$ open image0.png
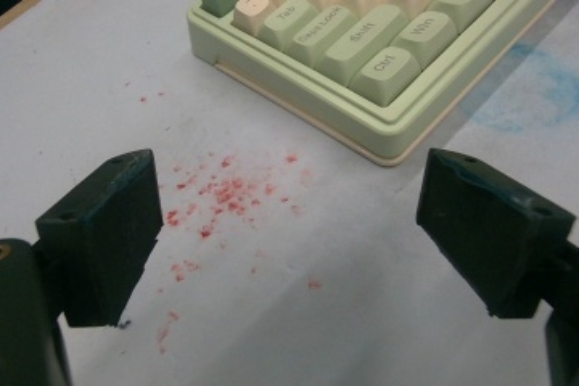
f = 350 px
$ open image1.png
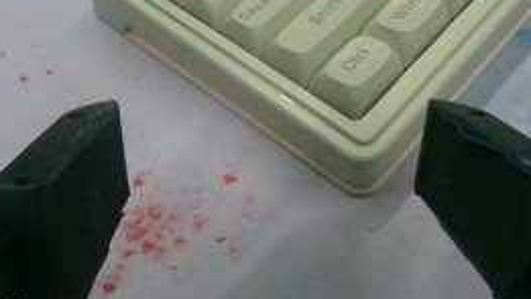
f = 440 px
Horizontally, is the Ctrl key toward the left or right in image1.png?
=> right
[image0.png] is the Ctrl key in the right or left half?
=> right
